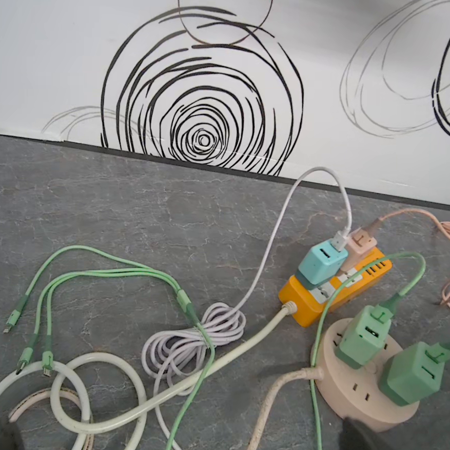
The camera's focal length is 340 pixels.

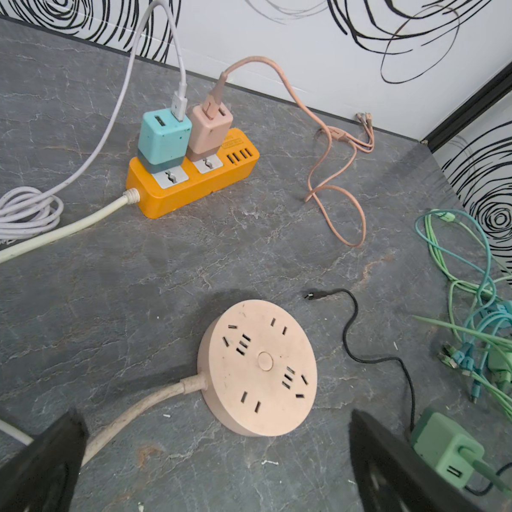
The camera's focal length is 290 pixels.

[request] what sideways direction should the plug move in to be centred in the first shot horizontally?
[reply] left
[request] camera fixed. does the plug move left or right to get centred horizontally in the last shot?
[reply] right
